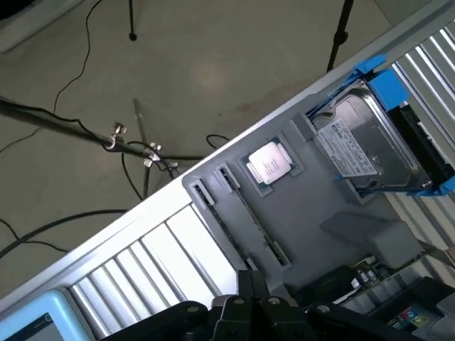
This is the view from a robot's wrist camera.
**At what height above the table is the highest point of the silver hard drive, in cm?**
15.5 centimeters

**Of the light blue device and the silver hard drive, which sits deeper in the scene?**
the light blue device

